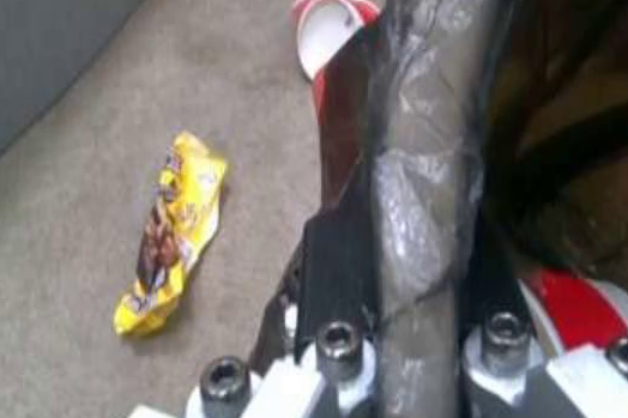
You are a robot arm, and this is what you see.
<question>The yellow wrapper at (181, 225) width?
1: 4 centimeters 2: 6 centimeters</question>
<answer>2</answer>
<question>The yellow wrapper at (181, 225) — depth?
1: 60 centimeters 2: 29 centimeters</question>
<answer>1</answer>
